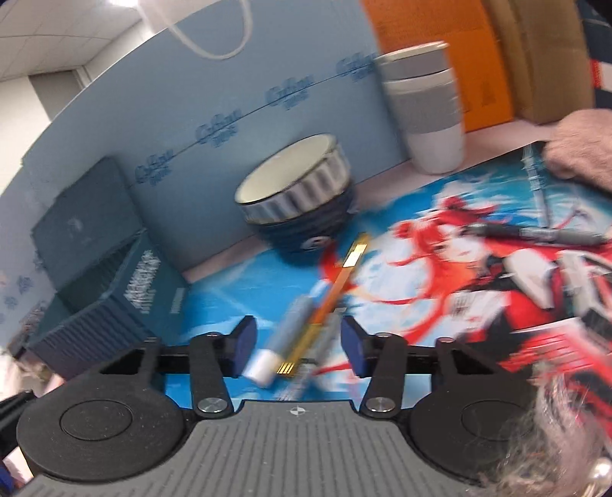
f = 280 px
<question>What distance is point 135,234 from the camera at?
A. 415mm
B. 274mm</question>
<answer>B</answer>
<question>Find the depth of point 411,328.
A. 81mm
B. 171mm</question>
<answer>B</answer>
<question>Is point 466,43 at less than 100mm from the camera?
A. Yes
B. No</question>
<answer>B</answer>
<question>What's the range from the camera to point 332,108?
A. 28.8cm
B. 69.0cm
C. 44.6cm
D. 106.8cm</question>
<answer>A</answer>
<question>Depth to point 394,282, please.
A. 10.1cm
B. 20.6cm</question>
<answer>B</answer>
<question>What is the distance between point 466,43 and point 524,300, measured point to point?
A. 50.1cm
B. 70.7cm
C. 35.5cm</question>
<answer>C</answer>
